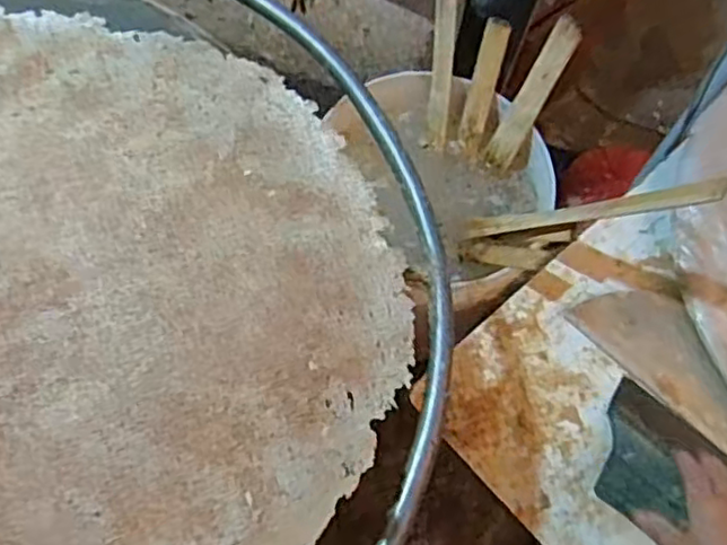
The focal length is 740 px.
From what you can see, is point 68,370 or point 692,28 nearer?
point 68,370

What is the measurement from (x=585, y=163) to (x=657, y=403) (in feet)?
3.22

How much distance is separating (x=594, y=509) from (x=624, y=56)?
4.893 ft

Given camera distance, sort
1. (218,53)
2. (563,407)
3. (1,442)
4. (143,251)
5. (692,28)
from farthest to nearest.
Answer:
(692,28) > (563,407) > (218,53) > (143,251) > (1,442)

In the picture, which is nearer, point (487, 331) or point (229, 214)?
point (229, 214)

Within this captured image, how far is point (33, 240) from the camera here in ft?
1.88

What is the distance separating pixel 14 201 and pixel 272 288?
21.6 cm

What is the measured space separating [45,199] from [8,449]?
0.648 ft

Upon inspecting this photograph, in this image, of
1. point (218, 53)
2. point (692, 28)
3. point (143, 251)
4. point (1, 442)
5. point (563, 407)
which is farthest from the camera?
point (692, 28)

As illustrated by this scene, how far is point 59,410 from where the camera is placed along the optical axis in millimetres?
520

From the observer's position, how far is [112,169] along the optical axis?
0.60 metres

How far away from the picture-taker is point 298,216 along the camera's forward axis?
59.8 cm

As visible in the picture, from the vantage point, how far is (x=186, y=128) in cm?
62.5

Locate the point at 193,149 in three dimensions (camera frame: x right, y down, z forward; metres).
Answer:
(-0.141, -0.102, 0.618)

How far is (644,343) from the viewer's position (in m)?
0.77

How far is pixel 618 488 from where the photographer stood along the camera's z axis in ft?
2.33

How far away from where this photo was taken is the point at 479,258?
0.83 metres

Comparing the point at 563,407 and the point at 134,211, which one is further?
the point at 563,407

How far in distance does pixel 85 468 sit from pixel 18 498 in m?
0.04

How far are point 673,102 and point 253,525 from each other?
1574mm

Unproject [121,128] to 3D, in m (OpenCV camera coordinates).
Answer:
(-0.200, -0.119, 0.620)

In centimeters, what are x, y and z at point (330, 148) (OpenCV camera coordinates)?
(-2.8, -10.4, 62.1)

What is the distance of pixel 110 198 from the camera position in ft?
1.95
